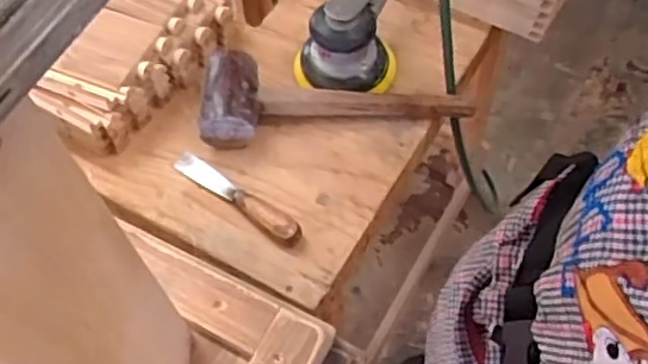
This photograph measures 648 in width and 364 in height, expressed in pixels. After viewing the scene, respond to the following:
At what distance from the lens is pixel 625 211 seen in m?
0.284

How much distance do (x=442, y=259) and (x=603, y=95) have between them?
2.239 ft

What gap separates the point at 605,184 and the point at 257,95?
512mm

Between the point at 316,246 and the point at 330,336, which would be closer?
the point at 330,336

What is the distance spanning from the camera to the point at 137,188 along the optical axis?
2.485ft

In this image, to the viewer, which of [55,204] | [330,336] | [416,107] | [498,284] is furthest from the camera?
[416,107]

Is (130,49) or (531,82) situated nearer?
(130,49)

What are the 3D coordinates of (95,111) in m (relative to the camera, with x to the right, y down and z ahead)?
(-0.243, -0.076, 0.739)

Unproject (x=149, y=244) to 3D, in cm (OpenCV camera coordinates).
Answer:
(-16.2, 5.8, 64.3)

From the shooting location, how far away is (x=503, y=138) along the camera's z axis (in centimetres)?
181.0

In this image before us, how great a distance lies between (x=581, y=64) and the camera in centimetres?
190.8

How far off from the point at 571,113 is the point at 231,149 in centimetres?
129.2

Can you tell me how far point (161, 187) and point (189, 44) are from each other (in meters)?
0.174

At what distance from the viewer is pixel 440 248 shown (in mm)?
1572

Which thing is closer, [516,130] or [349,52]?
[349,52]

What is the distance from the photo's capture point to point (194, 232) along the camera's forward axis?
2.382ft

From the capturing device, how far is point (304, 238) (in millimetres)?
713

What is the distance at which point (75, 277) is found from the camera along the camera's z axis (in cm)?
35.2

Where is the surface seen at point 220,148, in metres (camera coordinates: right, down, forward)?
(-0.114, -0.038, 0.769)

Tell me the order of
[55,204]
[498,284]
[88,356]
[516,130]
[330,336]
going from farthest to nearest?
1. [516,130]
2. [330,336]
3. [498,284]
4. [88,356]
5. [55,204]

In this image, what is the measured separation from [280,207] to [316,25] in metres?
0.209

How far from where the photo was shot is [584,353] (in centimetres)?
31.2

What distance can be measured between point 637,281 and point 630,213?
30mm
